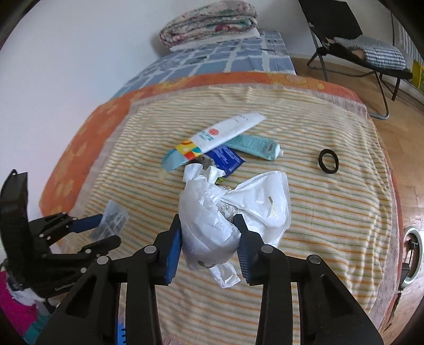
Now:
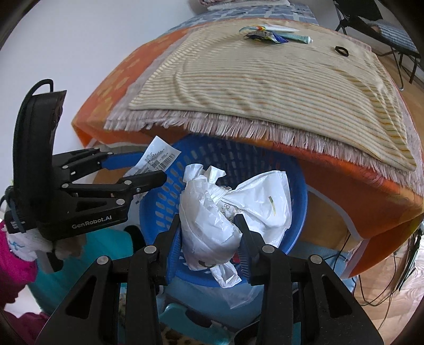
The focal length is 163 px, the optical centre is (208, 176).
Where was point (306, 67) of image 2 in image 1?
hidden
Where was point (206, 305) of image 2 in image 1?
out of view
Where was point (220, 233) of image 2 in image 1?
moved
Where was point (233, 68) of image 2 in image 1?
hidden
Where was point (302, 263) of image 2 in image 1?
on the gripper
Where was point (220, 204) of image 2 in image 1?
moved
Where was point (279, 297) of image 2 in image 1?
on the gripper
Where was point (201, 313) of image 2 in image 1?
out of view
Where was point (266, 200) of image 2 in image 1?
moved
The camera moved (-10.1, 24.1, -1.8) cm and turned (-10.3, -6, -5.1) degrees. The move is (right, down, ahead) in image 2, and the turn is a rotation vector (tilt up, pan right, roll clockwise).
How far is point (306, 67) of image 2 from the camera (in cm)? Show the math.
Same point in image 1: hidden, so can't triangulate
Depth by eye: about 18.9 cm
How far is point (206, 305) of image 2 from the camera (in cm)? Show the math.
Same point in image 1: out of view, so can't triangulate
Depth by eye: about 34.7 cm
